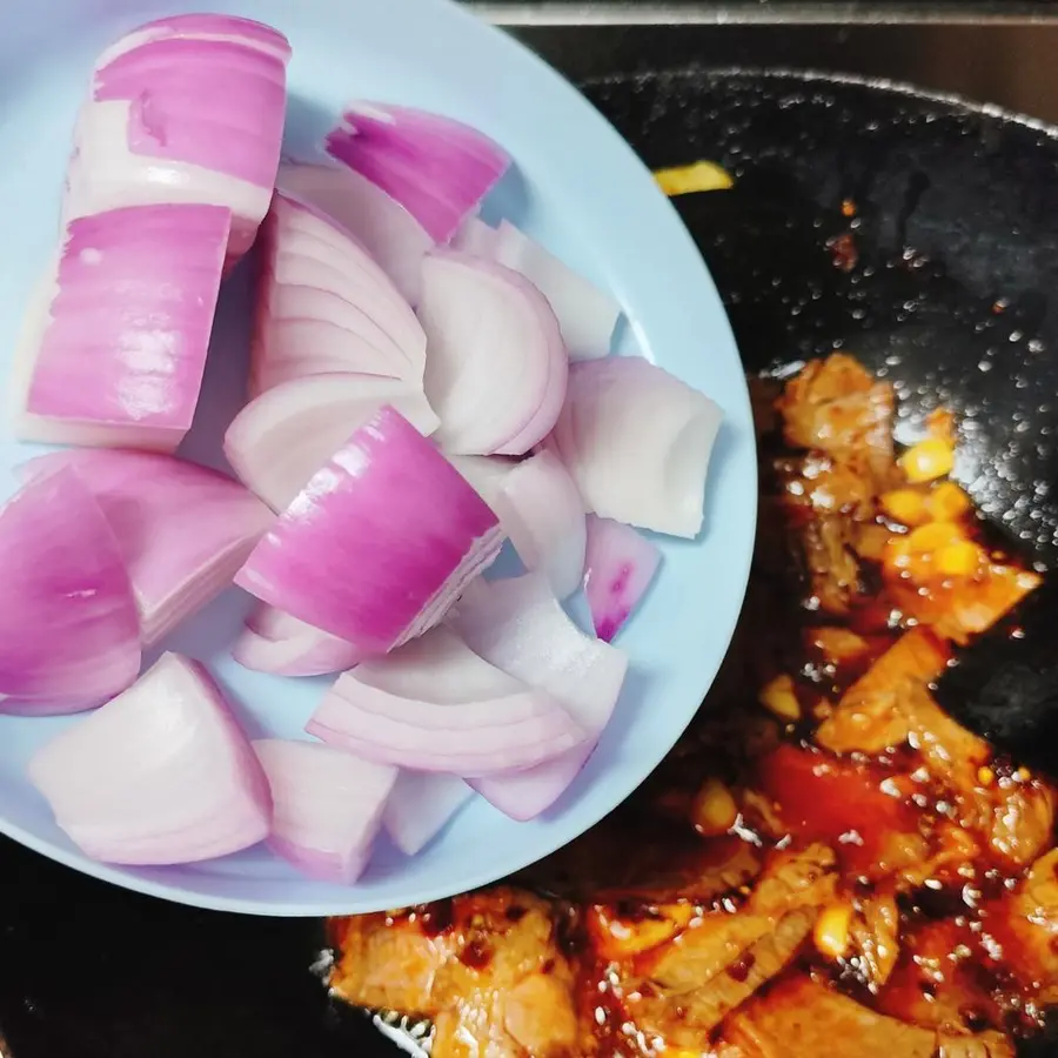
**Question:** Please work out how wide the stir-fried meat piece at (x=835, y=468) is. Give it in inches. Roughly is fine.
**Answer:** About 1 inch.

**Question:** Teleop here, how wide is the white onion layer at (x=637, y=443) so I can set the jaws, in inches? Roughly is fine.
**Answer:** About 1 inch.

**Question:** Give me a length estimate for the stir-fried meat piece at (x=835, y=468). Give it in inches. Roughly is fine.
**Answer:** About 2 inches.

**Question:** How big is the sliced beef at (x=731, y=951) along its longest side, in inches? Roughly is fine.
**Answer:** About 2 inches.

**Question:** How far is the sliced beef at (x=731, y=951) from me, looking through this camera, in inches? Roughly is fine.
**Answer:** About 12 inches.

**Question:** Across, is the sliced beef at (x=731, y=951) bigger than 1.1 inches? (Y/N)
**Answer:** N.

